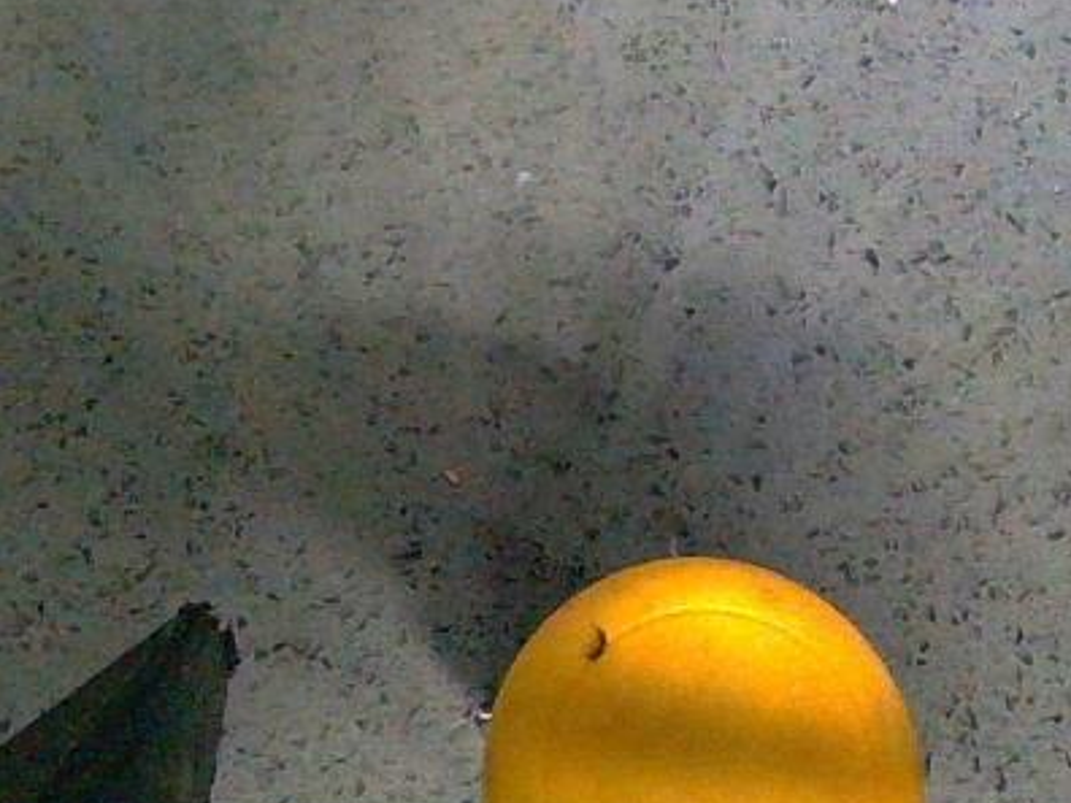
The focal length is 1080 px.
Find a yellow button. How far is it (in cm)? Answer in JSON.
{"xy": [704, 763], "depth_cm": 8.6}
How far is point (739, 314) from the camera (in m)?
0.186
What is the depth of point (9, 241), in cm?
18.9
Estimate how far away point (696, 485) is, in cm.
17.5
